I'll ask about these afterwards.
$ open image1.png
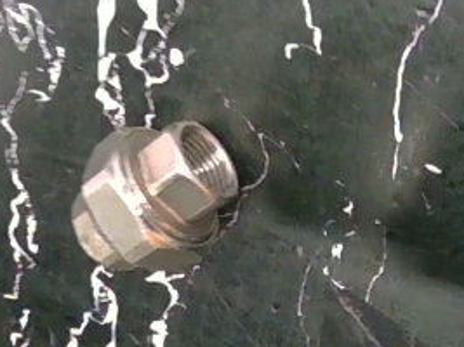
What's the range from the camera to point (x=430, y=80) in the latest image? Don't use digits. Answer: one hundred ninety-six millimetres
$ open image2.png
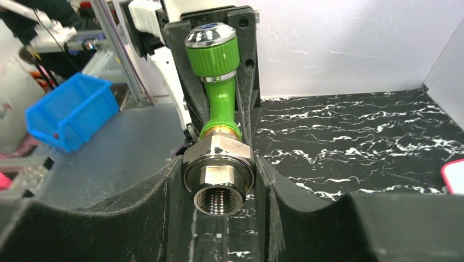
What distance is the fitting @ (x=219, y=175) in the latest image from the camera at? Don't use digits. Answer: one hundred sixteen millimetres
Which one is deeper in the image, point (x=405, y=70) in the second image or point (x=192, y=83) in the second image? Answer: point (x=405, y=70) in the second image
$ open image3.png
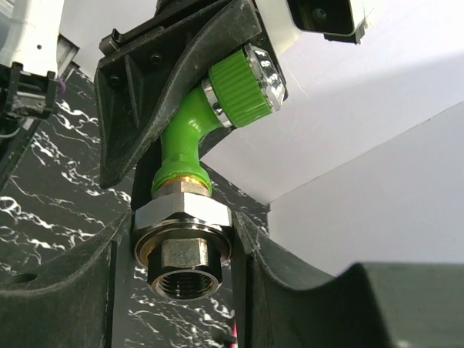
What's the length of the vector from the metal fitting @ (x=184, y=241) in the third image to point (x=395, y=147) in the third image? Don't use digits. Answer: nine hundred thirty-one millimetres
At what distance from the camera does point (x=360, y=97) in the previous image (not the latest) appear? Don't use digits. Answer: eight hundred eleven millimetres
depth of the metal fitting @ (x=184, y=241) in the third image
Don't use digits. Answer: one hundred seventeen millimetres
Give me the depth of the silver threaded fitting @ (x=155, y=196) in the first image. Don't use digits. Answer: one hundred ninety-seven millimetres
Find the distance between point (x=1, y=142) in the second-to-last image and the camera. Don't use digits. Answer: one thousand six hundred twenty-three millimetres
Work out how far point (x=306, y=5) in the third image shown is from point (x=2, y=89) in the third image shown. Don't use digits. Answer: four hundred twenty millimetres
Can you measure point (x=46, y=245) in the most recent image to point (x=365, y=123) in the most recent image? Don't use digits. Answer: seven hundred ninety-eight millimetres
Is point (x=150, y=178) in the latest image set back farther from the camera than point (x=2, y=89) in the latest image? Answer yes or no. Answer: no
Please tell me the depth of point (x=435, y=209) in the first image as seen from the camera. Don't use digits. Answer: two hundred three millimetres
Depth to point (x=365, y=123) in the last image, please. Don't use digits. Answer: nine hundred ten millimetres
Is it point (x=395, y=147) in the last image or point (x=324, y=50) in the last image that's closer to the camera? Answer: point (x=324, y=50) in the last image
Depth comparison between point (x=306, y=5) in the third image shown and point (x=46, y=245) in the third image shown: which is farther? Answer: point (x=46, y=245) in the third image shown
